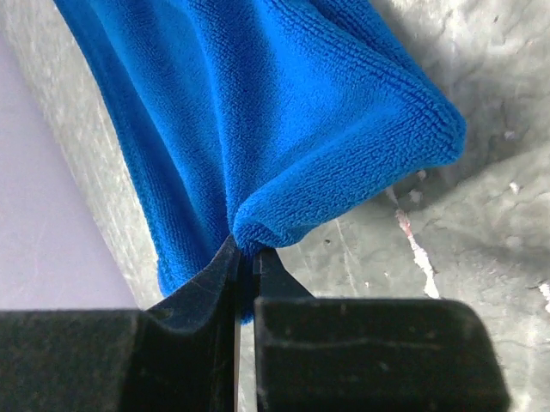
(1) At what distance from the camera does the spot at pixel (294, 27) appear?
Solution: 12 centimeters
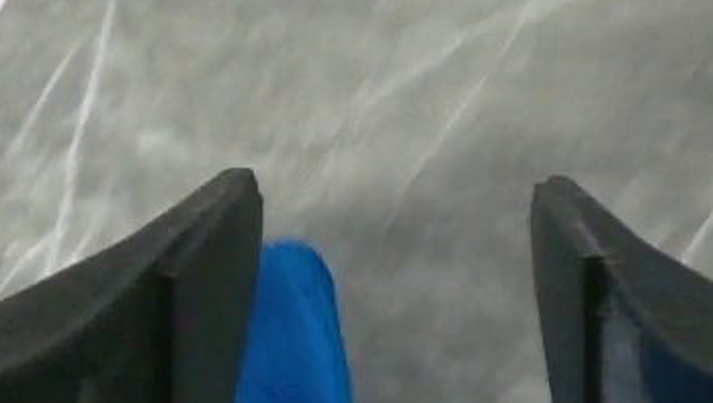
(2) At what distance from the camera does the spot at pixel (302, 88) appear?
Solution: 27 centimeters
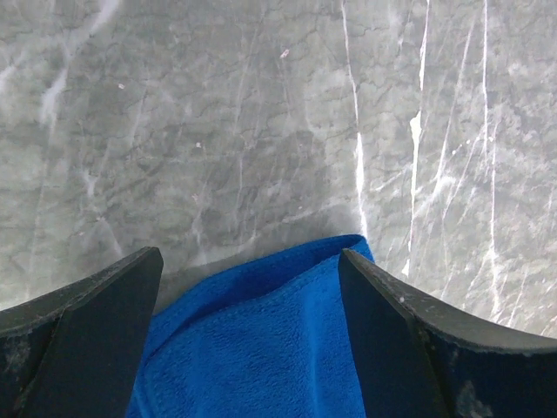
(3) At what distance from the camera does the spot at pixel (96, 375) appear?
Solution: 9 centimeters
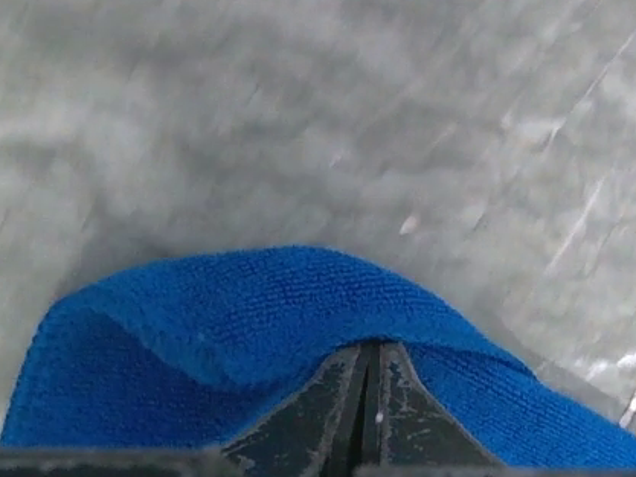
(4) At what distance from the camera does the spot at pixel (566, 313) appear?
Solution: 17 centimeters
